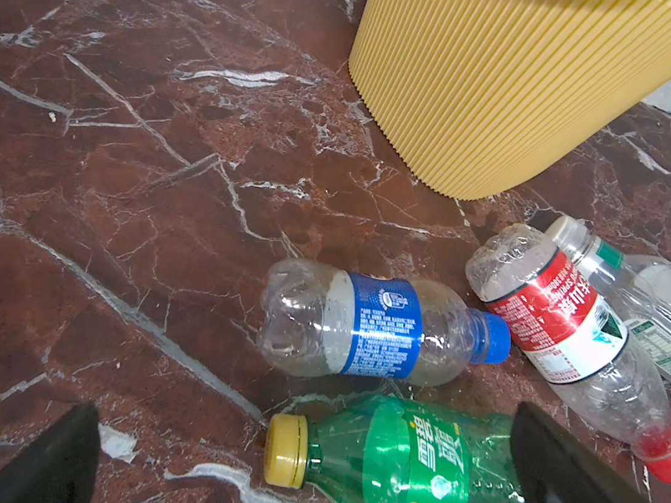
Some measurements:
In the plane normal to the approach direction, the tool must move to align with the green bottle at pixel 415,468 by 2.2 inches to the right and 4.4 inches down.
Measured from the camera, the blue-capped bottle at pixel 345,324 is 9.0 inches away.
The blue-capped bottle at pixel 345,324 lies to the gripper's right.
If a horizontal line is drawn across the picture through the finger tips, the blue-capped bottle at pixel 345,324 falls above it.
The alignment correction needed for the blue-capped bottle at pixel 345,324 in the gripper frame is 1.0 inches to the right and 3.0 inches down.
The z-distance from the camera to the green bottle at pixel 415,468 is 7.8 inches.
